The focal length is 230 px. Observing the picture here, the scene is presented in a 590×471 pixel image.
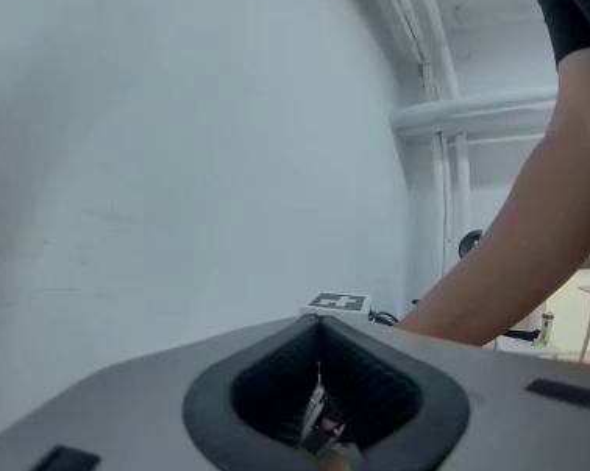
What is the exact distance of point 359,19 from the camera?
121.2cm

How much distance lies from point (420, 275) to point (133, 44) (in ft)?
7.462

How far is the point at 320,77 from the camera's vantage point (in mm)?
923

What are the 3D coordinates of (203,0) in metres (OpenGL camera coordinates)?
(-0.289, 0.669, -0.474)

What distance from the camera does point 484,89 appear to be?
135.6cm

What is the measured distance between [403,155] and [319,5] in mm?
1398

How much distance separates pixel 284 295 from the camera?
32.50 inches

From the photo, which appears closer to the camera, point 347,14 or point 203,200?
point 203,200

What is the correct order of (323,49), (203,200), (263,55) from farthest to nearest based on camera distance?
1. (323,49)
2. (263,55)
3. (203,200)

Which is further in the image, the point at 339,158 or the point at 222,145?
the point at 339,158

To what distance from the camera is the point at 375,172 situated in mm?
1414

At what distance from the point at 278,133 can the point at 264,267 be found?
45.3 cm

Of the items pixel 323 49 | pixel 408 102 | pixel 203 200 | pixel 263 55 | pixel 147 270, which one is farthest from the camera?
pixel 408 102

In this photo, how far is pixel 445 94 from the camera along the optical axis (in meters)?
1.463

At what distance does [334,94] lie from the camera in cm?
101.9

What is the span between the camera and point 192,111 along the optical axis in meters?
0.528

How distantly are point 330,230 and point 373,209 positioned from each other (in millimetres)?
512

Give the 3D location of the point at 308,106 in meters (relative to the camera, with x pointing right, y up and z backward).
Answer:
(0.048, 0.524, -0.872)

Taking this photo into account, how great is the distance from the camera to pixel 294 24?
762mm

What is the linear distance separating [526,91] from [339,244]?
1.635 meters

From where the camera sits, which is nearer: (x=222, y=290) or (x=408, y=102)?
(x=222, y=290)

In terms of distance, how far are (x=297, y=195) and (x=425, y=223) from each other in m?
1.554

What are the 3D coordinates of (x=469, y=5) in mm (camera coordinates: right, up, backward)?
(1626, 2153, -1246)
